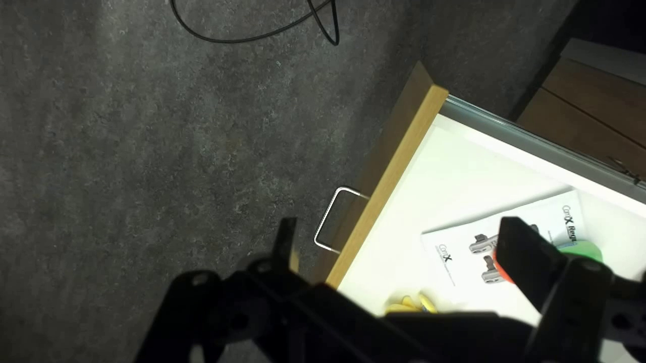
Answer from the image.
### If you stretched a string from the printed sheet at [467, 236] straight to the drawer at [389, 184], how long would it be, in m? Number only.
0.21

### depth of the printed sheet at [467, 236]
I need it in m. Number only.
0.54

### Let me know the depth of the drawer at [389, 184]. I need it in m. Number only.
0.40

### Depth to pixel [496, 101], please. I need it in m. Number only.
1.14

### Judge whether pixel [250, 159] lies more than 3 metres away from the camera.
no

